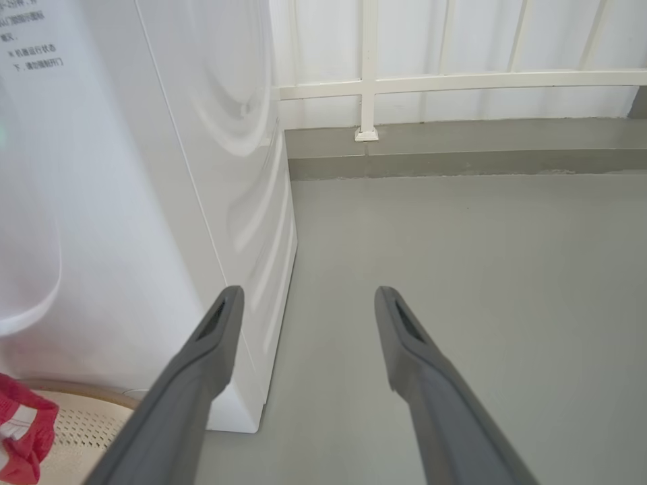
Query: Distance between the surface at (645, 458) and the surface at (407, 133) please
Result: About 89.8cm.
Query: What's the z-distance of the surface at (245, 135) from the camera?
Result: About 36.7cm.
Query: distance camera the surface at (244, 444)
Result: About 42.8cm.
